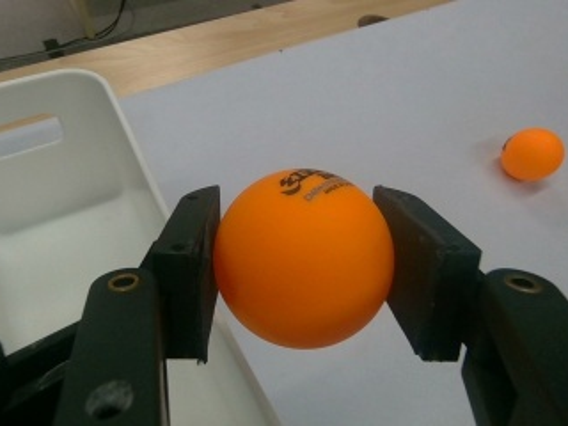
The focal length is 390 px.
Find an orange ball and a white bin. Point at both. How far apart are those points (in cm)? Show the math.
Orange ball: pixel (533, 155), depth ≈ 28.4 cm
White bin: pixel (23, 210), depth ≈ 23.9 cm
Gap across the image ≈ 35.3 cm
Depth gap = 28.4 - 23.9 = 4.5 cm
Straight-line distance = √(gap across the image² + depth gap²) = √(35.3² + 4.5²) = 35.6 cm
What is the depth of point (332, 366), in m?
0.221
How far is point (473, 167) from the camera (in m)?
0.312
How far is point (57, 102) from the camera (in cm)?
20.4
